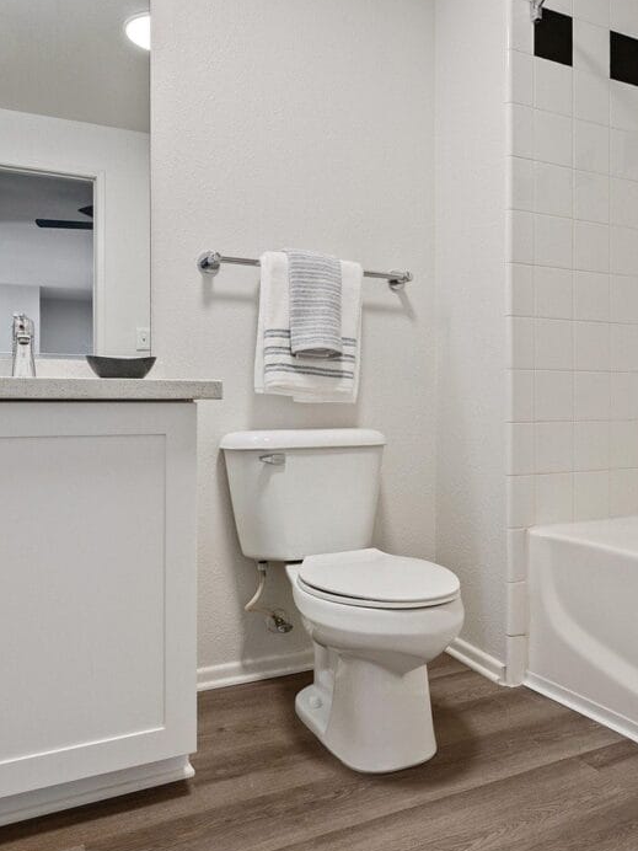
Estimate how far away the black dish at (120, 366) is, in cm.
159.1
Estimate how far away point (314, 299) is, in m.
1.965
